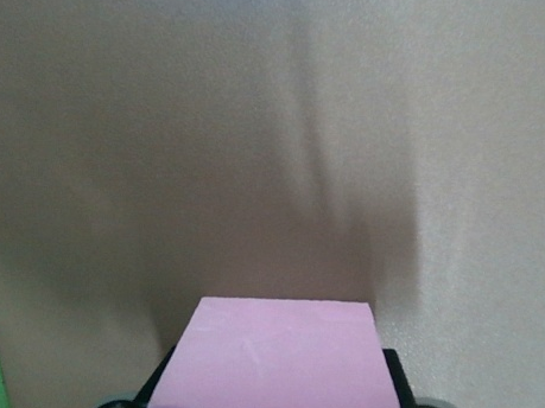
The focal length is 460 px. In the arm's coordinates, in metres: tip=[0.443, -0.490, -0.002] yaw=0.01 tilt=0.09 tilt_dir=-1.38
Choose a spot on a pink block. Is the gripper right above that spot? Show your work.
Pink block: at (273, 376)
Going straight down, the gripper lands at: (284, 374)
Offset right in the image: about 0.000 m
Offset up in the image: about 0.025 m
Image right, in the arm's axes = (cos(yaw), sin(yaw)) = (cos(0.01), sin(0.01)) = (1.000, 0.010)
Image up, in the arm's axes = (-sin(yaw), cos(yaw)) = (-0.010, 1.000)
Move = offset right * image right + offset up * image up = 0.000 * (1.000, 0.010) + 0.025 * (-0.010, 1.000) = (0.000, 0.025) m
Target = tip + move = (0.443, -0.490) + (0.000, 0.025) = (0.443, -0.465) m
Distance to move = sqrt(0.000^2 + 0.025^2) = 0.025 m
Lined up (within 0.02 m)? 0.025 >= 0.02, so no
